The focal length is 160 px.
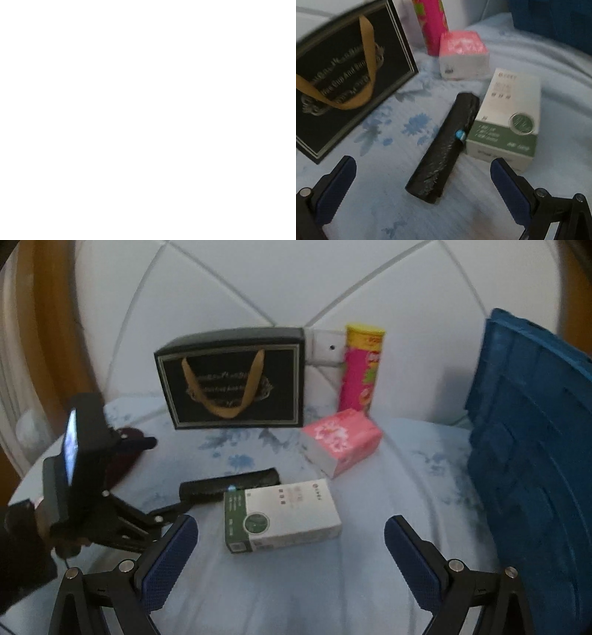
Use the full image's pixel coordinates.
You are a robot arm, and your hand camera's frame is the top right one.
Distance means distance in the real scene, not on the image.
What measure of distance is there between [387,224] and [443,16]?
0.389m

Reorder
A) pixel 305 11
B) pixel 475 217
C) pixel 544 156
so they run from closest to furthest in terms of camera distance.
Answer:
1. pixel 475 217
2. pixel 544 156
3. pixel 305 11

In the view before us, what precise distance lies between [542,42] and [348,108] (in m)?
0.471

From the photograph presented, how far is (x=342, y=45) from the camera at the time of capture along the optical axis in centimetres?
18.3

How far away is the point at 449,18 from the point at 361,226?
55.9cm

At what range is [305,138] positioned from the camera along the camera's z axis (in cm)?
18.5

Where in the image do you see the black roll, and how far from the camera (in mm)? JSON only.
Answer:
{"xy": [443, 146], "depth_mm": 177}

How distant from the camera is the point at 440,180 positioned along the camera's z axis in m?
0.160

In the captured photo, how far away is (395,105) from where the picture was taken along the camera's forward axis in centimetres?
28.0

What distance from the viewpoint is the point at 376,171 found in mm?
197

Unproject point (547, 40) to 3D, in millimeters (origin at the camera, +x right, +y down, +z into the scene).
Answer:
(296, -211, 347)

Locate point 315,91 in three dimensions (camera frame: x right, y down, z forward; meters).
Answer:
(-0.170, -0.036, 0.166)

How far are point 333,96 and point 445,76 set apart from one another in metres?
0.192

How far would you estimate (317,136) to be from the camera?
0.203 meters

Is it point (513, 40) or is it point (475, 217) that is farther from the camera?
point (513, 40)

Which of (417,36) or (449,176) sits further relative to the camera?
(417,36)

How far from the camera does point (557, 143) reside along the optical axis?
6.78 inches

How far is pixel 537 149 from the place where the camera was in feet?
0.577
